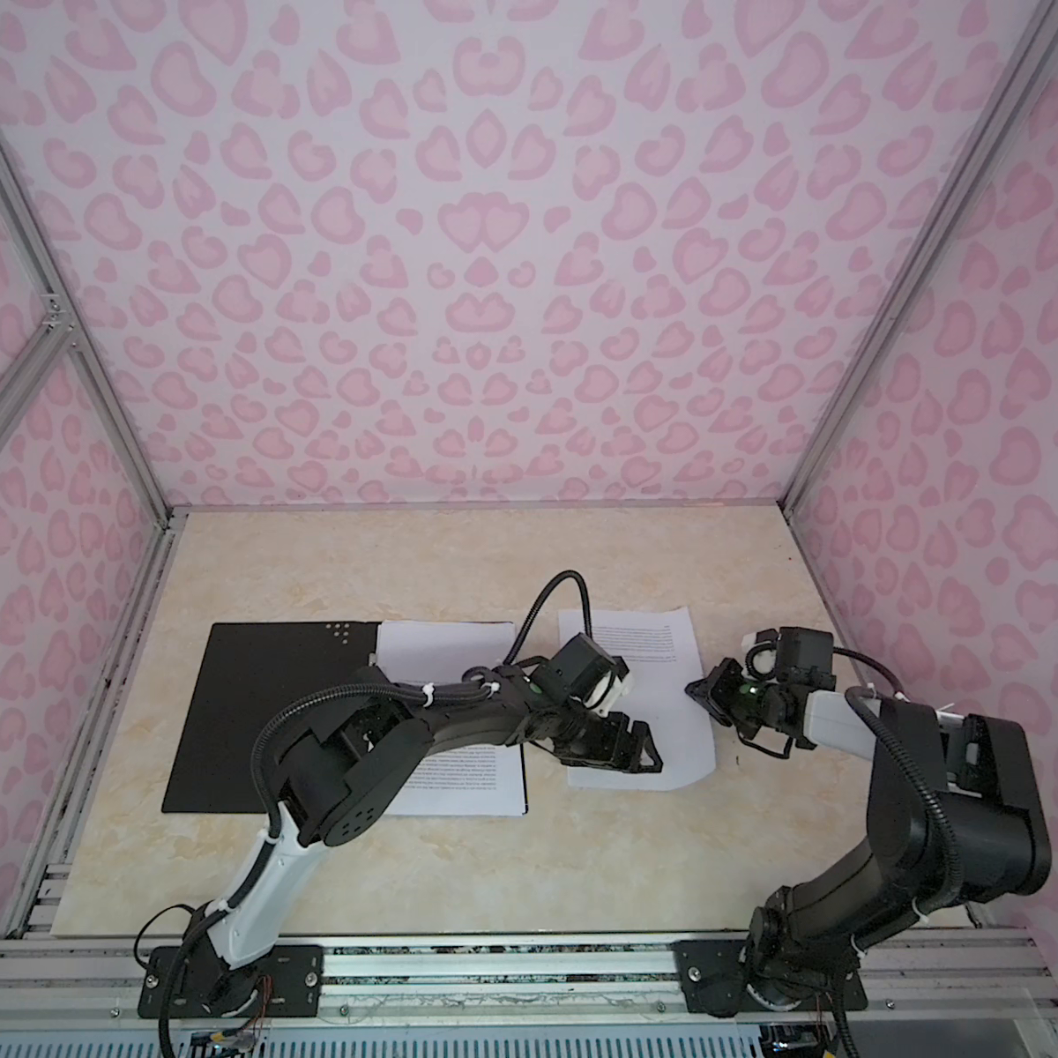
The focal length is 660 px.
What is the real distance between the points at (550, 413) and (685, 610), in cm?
39.3
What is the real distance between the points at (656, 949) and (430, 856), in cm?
28.7
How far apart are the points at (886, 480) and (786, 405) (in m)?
0.19
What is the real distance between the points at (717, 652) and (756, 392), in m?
0.43
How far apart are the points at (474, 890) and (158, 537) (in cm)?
86.0
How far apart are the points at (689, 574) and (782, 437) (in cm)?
29.6
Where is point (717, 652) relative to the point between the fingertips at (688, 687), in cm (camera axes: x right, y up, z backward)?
6.5, 4.4, -5.2
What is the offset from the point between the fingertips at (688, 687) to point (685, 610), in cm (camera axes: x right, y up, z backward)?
2.9, 10.7, -8.9
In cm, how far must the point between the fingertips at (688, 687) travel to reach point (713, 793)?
15.1
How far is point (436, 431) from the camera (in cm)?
114.9
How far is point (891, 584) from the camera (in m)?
1.01
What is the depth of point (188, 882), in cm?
83.2
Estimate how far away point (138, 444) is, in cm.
114.4
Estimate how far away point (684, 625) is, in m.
1.05
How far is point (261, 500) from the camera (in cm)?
125.8
